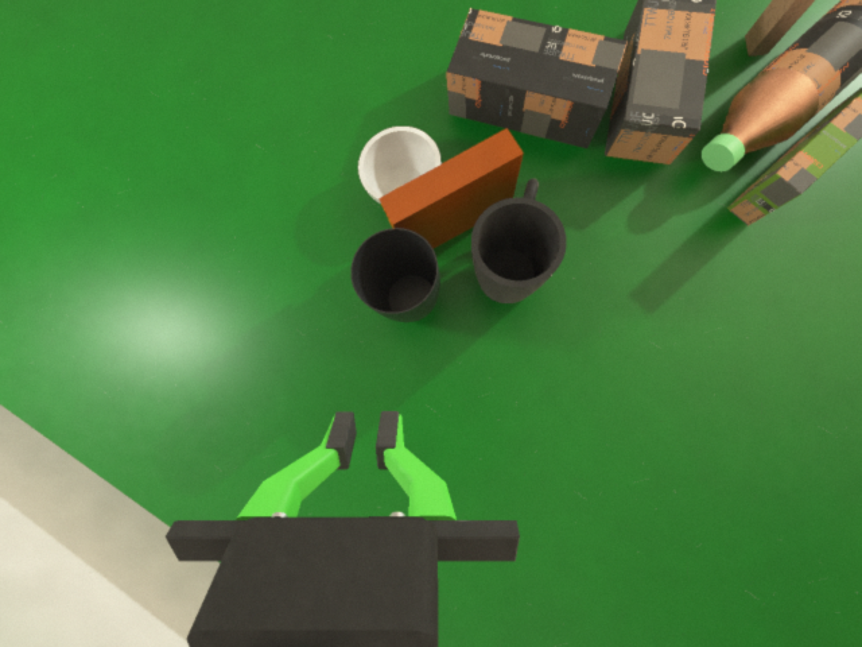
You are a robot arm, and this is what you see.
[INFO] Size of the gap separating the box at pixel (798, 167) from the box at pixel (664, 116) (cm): 6.8
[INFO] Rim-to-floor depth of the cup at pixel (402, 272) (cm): 9.4
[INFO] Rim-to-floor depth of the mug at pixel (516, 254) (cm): 8.6
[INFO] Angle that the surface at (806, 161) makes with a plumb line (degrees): 90
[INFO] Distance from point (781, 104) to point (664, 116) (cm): 9.5
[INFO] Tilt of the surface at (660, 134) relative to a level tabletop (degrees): 90
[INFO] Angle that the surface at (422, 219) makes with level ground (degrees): 90
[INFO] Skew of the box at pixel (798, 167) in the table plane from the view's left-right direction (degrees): 42
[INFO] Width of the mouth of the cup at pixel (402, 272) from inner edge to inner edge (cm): 6.6
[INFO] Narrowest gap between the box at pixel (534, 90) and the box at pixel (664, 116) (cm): 0.9
